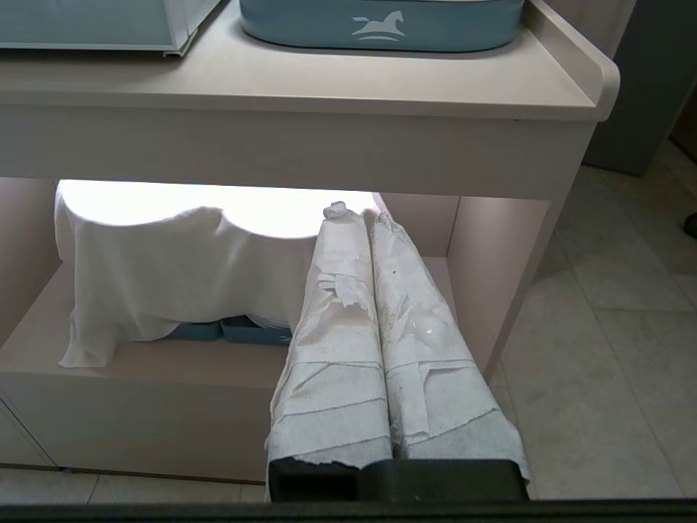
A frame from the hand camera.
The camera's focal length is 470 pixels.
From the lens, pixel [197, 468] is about 97 centimeters away.
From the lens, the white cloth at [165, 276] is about 73 centimeters away.
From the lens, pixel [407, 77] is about 47 centimeters away.
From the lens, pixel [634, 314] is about 144 centimeters away.
